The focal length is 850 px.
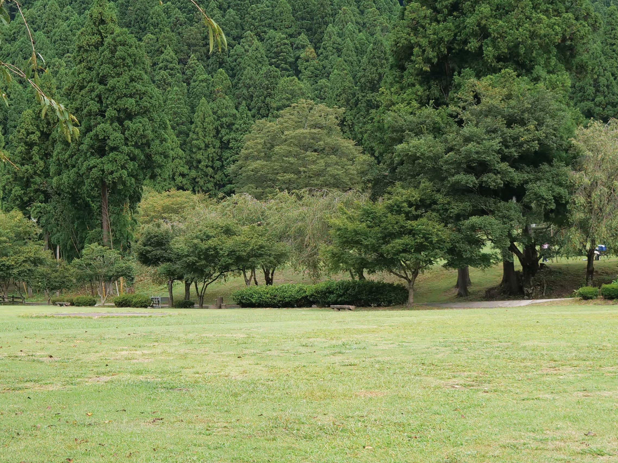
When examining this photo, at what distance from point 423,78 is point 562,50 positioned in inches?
217

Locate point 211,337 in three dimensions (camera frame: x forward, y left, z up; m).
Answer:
(15.77, 1.81, -1.95)

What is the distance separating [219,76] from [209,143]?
987cm

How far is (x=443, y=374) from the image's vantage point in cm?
981

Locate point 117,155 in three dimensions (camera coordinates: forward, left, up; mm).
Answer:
(40533, 9257, 3704)

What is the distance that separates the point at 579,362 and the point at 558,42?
2505 centimetres

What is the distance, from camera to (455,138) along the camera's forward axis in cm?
2830

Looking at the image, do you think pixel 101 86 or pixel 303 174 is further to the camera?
pixel 303 174

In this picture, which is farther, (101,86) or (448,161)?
(101,86)

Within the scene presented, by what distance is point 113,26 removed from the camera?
41140 millimetres

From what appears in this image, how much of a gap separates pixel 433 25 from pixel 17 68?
29.6 meters

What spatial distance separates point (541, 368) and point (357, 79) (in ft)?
173

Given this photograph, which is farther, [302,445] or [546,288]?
[546,288]

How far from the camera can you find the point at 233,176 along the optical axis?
196ft

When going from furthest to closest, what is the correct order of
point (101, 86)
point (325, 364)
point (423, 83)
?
point (101, 86) > point (423, 83) > point (325, 364)

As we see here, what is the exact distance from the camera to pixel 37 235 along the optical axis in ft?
150

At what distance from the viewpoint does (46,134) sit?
4784 centimetres

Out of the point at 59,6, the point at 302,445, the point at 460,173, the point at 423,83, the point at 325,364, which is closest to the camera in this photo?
the point at 302,445

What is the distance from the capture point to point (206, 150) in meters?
60.8

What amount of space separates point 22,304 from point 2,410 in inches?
1294

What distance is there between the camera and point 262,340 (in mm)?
14932

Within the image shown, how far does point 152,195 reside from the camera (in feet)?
158

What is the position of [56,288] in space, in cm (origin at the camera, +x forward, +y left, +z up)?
(4468, 1342, -299)
